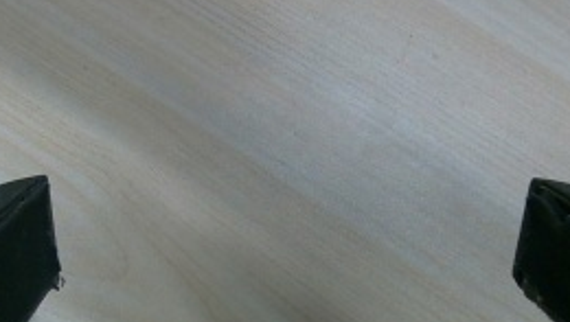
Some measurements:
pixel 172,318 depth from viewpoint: 13.1cm
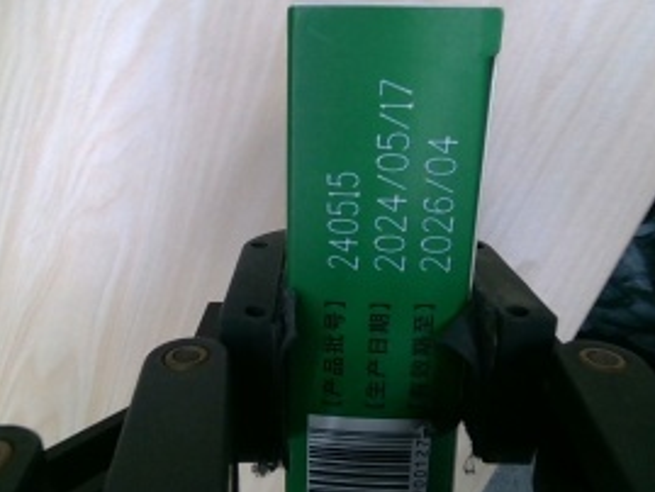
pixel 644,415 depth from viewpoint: 6.1cm
